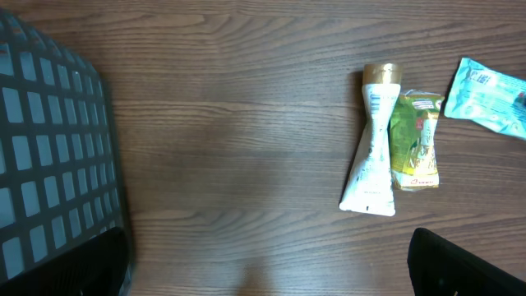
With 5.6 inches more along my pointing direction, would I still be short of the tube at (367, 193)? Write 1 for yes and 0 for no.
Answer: 1
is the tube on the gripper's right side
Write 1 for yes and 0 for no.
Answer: 1
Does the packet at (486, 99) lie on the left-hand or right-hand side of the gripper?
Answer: right
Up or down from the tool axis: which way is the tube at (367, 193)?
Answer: down
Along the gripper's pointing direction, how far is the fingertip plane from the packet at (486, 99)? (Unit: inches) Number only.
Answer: 12.0
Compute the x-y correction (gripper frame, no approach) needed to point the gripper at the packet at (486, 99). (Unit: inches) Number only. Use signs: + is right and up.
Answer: 12.6, -1.2
